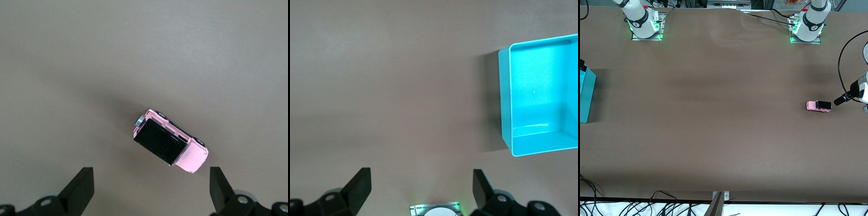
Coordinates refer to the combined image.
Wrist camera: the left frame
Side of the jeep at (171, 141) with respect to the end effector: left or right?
Right.
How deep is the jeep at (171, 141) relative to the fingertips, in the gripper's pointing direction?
129 mm.
